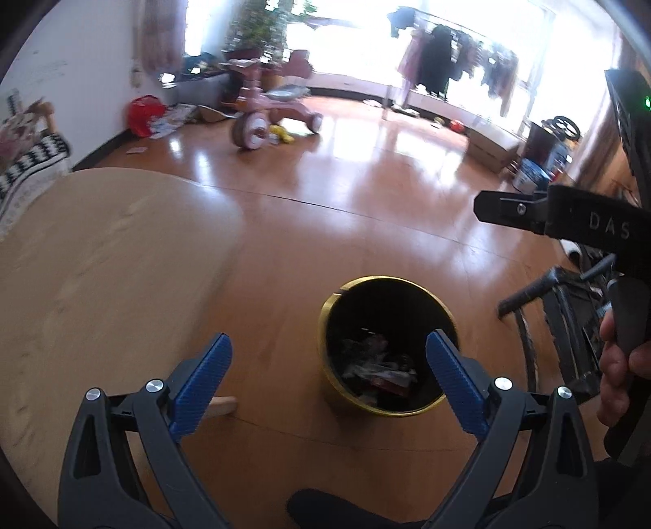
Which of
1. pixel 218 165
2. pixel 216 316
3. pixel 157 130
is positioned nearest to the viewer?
pixel 216 316

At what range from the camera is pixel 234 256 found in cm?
19.2

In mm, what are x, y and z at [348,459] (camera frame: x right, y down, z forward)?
(48, 429, 425)

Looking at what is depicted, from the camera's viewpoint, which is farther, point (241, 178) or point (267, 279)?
point (241, 178)

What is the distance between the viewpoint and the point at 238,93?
1709 mm

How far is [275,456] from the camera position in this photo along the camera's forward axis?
412 millimetres

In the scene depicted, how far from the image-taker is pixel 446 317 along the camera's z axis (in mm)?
404

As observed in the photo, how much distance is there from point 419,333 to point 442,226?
0.697m

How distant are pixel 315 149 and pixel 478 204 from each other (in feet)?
4.526

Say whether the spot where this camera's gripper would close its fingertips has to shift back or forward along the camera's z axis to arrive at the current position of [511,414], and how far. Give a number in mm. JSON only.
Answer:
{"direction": "back", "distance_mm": 82}

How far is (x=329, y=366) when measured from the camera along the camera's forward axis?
12.76 inches

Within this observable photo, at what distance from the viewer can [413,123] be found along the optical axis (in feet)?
7.038

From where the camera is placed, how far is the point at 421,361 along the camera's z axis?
46.0 centimetres

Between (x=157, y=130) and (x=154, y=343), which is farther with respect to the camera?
(x=157, y=130)

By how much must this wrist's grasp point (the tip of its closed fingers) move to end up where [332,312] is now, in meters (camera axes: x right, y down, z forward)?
(0.009, 0.047, 0.281)

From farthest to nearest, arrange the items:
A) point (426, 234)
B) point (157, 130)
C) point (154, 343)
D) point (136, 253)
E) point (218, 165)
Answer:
point (157, 130) → point (218, 165) → point (426, 234) → point (136, 253) → point (154, 343)

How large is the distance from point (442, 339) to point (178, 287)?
17.2 cm

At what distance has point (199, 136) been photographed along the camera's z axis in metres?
1.388

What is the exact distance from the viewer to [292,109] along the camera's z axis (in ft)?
4.432

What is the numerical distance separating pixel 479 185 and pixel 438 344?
1755 mm

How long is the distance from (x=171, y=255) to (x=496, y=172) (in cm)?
231.3

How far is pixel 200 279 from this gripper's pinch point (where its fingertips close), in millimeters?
104

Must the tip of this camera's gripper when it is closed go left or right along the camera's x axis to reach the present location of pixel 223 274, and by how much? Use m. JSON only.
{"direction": "left", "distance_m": 0.078}

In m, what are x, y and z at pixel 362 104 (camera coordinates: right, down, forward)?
(0.397, -1.788, 2.382)

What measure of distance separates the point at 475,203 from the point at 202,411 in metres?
0.170

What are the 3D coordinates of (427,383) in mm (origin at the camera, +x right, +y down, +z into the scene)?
(192, 229, 414)

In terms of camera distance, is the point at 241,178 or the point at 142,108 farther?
the point at 142,108
